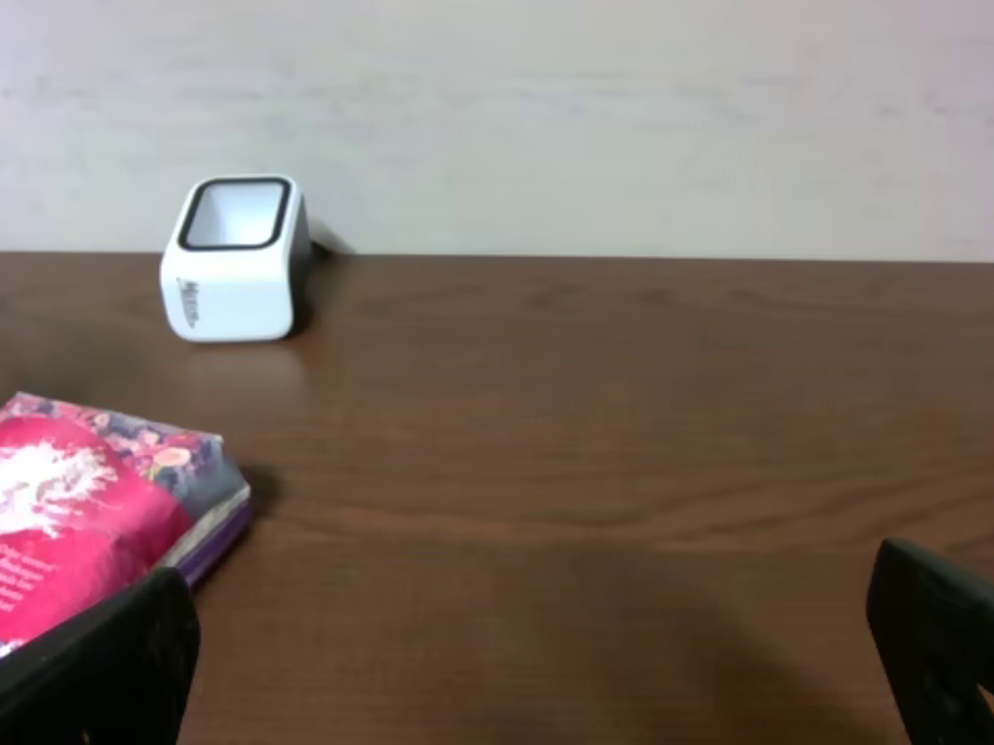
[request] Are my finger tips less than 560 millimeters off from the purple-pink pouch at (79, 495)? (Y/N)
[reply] Y.
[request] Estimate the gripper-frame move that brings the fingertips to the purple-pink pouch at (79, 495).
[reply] Left 171 millimeters, down 82 millimeters and forward 144 millimeters.
